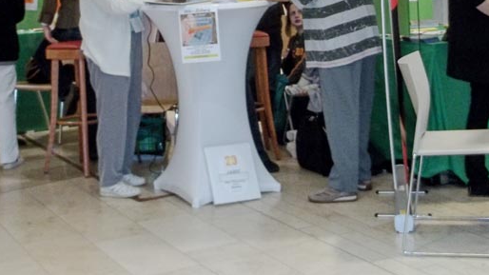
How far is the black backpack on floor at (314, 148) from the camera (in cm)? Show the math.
Opposite edges: (309, 111), (321, 175)
Physical size ≈ 37.1 cm
Apparent size = √((321 − 309)² + (175 − 111)²) = 65 px
Focal length ≈ 930 px
Distance from the camera = focal length × physical size / apparent size = 930 × 37.1 / 65 = 530.8 cm
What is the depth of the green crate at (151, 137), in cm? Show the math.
Opposite edges: (152, 113), (152, 155)
Physical size ≈ 27.5 cm
Apparent size = 155 − 113 = 42 px
Distance from the camera = focal length × physical size / apparent size = 930 × 27.5 / 42 = 608.9 cm
